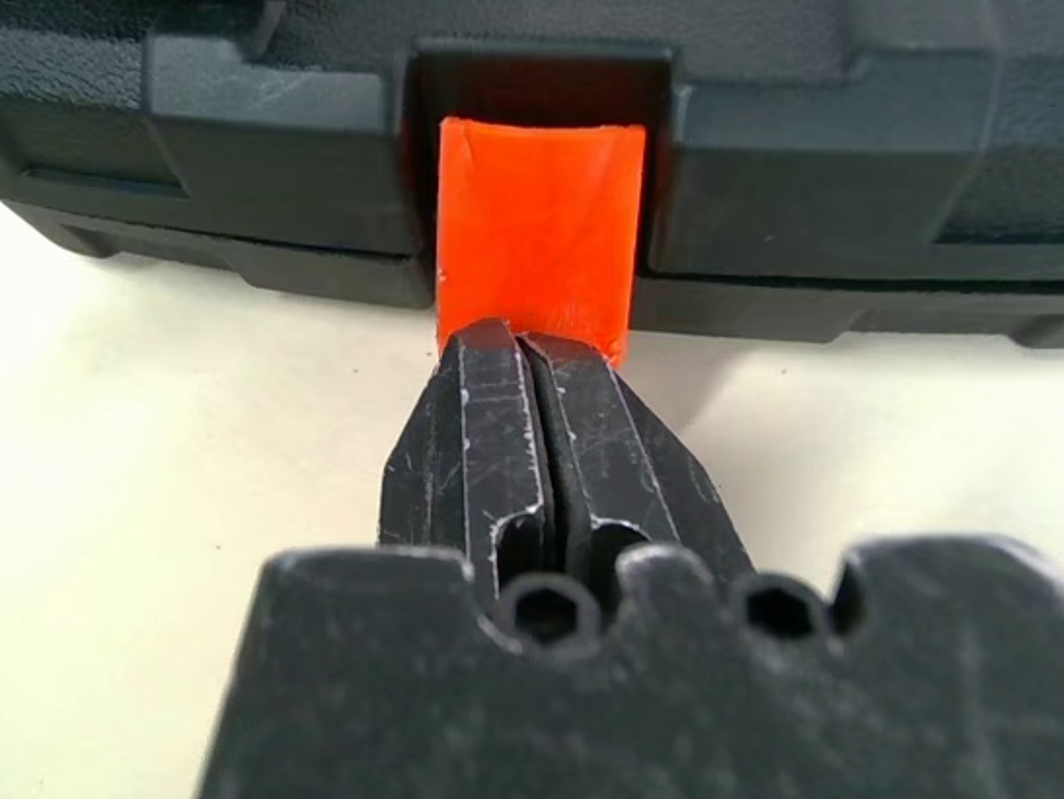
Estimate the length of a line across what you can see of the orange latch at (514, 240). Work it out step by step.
Physical size ≈ 2.9 cm
Edges: (436, 237), (637, 246)
Size in the image = √((637 − 436)² + (246 − 237)²) = 201 px
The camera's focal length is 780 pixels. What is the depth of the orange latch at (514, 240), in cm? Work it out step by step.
Depth = focal length × physical size / size in the image = 780 × 2.9 / 201 = 11.3 cm
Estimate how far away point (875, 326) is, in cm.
14.2
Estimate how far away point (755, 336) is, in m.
0.146
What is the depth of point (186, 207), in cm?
13.4
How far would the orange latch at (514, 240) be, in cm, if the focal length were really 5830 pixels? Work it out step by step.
Depth = focal length × physical size / size in the image = 5830 × 2.9 / 201 = 84.1 cm
